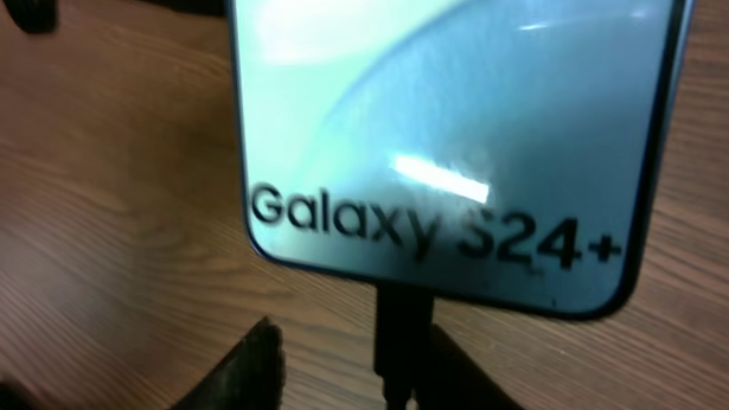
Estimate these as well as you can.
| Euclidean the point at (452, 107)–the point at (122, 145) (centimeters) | 40.3 |
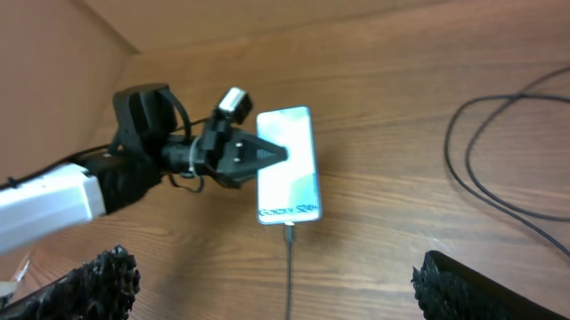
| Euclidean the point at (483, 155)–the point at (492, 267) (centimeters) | 16.0 |
